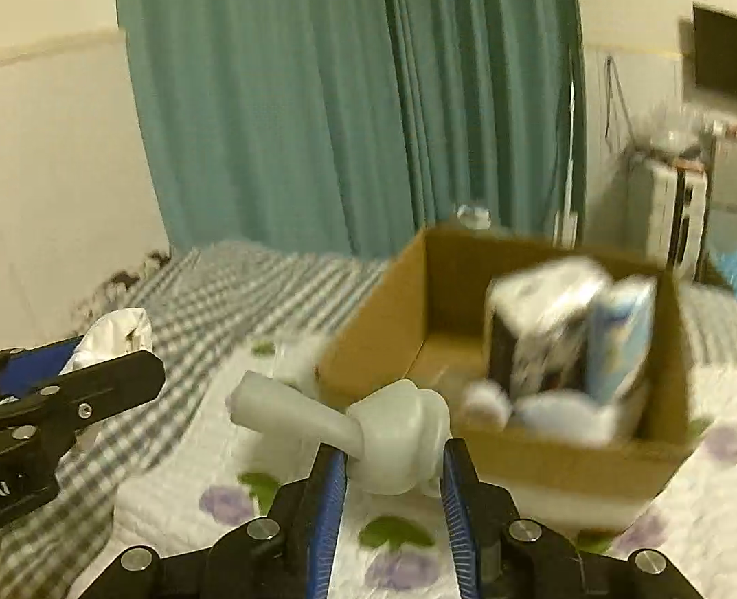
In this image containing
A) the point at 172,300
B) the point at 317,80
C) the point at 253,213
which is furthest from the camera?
the point at 317,80

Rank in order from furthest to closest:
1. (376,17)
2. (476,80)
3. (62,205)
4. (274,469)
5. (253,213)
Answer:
(476,80)
(376,17)
(253,213)
(62,205)
(274,469)

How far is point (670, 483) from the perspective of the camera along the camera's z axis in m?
0.235

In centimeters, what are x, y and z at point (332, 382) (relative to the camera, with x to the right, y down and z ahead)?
(-2.1, 4.7, 23.7)

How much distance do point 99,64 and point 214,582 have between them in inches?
32.61

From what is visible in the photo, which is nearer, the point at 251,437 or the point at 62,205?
the point at 251,437

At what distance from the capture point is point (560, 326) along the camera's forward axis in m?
0.240

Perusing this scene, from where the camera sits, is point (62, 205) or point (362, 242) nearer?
point (62, 205)

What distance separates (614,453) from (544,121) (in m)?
2.079

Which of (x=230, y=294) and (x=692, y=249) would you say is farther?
(x=692, y=249)

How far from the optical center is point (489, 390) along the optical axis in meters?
0.252

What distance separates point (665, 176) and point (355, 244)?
1.293m

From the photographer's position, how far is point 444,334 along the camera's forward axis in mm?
404

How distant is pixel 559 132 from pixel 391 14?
1.023m

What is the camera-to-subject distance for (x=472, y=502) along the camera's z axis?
8.6 cm

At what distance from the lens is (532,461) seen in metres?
0.194

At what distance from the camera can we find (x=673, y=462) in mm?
157

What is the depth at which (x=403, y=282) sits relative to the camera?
0.342 metres

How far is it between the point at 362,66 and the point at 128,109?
1227 millimetres

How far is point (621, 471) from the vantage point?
173mm

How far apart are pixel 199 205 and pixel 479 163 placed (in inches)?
61.24

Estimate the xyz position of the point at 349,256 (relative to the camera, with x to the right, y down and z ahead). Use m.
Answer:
(-0.076, -0.168, 1.655)

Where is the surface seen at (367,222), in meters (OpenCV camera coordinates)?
(-0.004, -0.325, 1.779)
